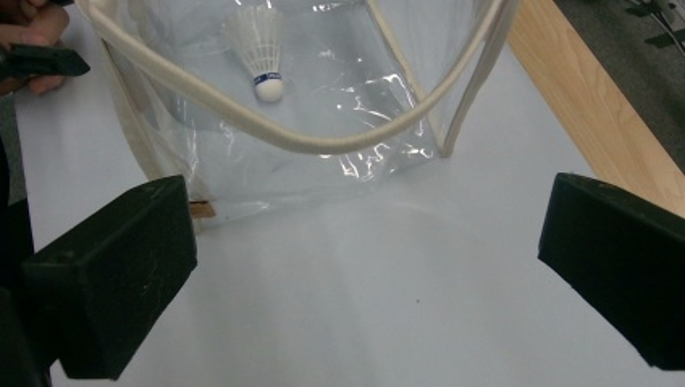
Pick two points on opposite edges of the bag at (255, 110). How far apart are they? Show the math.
Physical size ≈ 22.3 cm
Opposite edges: (117, 110), (466, 110)
Size in the image = 466 - 117 = 349 px
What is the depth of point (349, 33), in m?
0.373
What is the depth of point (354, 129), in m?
0.338
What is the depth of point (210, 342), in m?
0.280
